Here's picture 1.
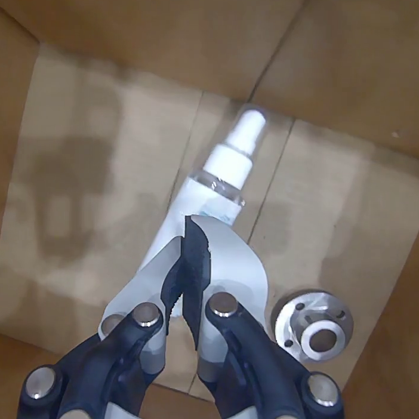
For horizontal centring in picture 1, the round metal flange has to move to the left.
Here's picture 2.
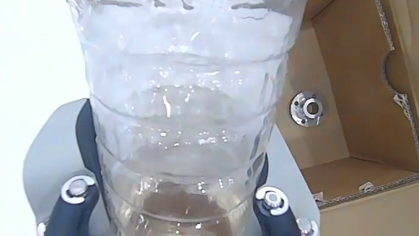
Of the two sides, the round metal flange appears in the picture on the right.
